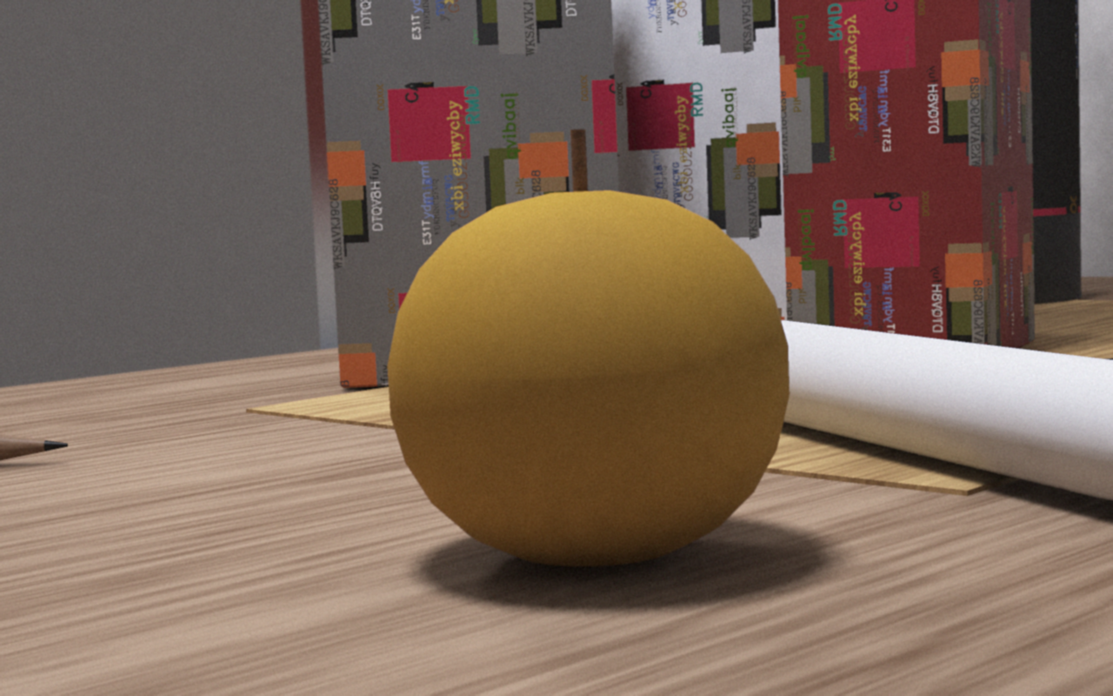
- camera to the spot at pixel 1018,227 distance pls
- Its depth is about 538 mm.
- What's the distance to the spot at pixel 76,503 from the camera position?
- Looks like 337 mm.
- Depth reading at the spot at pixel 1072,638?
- About 209 mm.
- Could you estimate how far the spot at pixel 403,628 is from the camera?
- 228 mm or so.
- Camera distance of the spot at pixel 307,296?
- Depth: 6154 mm.
